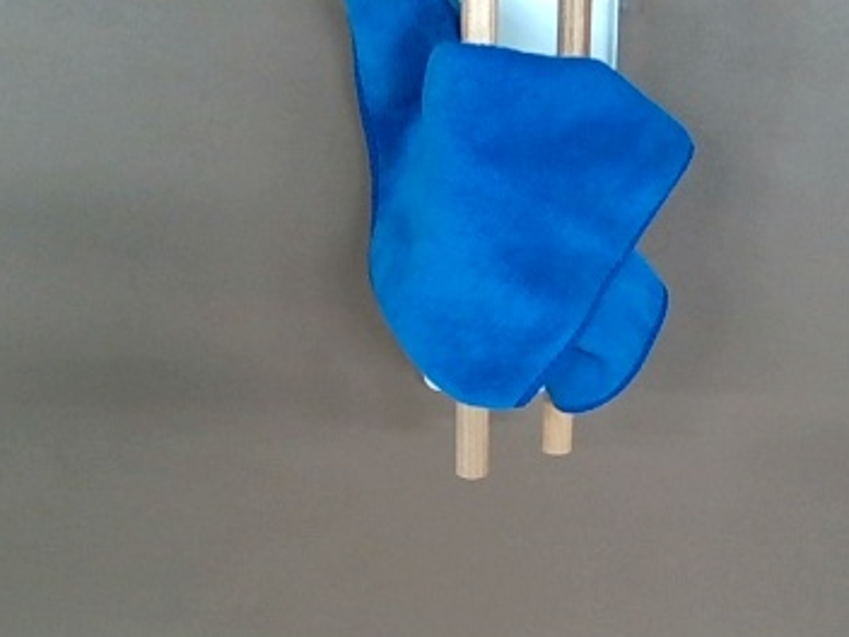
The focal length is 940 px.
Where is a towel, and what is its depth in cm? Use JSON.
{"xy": [522, 167], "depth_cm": 38.3}
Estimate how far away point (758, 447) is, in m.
0.561
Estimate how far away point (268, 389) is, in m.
0.545
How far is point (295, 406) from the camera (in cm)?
54.8
